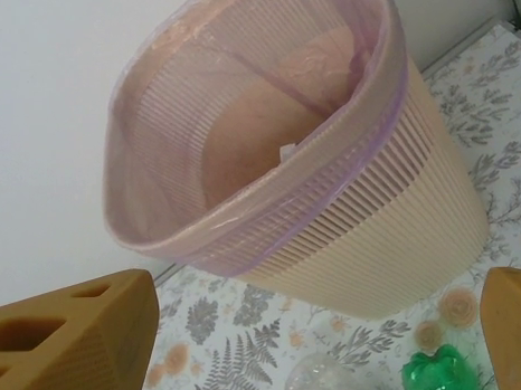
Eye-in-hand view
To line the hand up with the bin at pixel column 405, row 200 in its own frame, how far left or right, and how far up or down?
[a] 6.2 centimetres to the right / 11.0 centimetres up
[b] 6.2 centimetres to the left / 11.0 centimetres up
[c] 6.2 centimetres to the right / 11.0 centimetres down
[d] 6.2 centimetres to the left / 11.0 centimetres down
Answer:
c
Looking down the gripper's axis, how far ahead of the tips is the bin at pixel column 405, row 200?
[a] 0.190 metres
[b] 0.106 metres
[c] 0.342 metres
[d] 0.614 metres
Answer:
a
